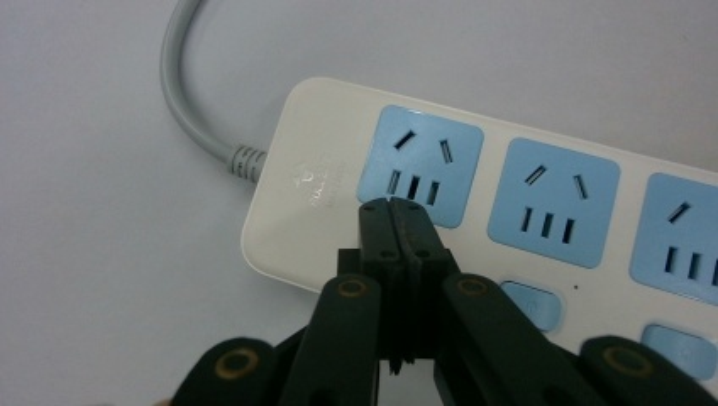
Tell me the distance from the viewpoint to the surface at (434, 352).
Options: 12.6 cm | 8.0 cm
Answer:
8.0 cm
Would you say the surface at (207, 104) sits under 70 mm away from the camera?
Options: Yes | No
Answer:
No
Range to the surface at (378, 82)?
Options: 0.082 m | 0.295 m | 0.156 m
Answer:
0.156 m
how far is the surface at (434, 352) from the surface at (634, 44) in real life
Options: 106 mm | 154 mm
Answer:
154 mm
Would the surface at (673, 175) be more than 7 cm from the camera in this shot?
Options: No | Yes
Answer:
Yes
